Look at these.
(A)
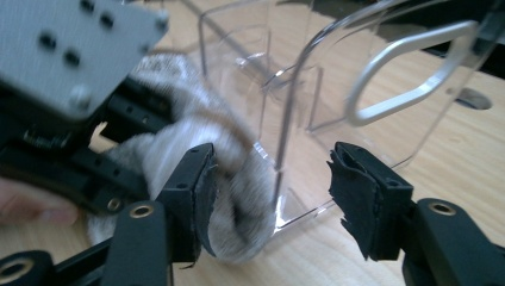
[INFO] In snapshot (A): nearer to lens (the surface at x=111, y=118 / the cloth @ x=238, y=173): the cloth @ x=238, y=173
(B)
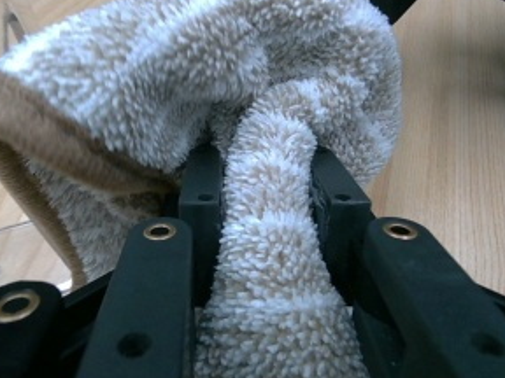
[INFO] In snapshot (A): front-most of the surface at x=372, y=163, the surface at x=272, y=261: the surface at x=372, y=163
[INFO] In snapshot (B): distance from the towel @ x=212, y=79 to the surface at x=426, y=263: 6.0 centimetres
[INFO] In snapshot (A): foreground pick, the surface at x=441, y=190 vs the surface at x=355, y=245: the surface at x=355, y=245
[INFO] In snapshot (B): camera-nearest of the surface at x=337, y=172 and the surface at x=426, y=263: the surface at x=426, y=263
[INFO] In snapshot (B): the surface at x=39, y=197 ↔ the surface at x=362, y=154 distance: 9.3 centimetres
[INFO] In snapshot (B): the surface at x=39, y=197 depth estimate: 9.7 centimetres
